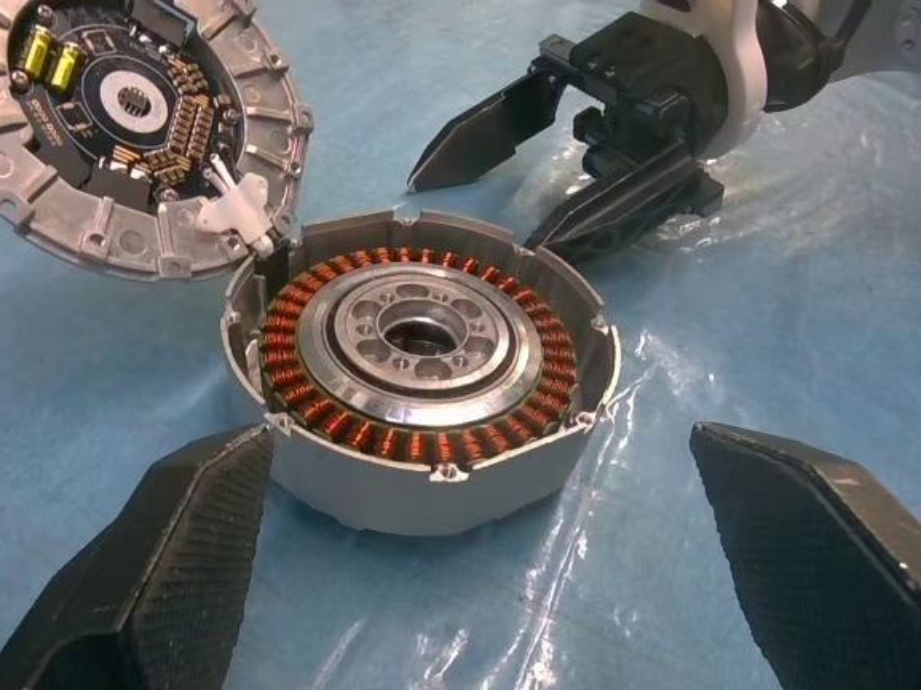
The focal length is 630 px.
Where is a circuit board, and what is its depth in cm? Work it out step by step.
Pixel: (128, 103)
Opposite edges: (27, 112), (237, 101)
Size in the image = sqrt((237 - 27)^2 + (112 - 101)^2) = 210 px
Real size: about 5.2 cm
Distance = focal length * real size / size in the image = 630 * 5.2 / 210 = 15.6 cm
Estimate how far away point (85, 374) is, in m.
0.169
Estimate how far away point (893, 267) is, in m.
0.253
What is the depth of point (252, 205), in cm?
15.9
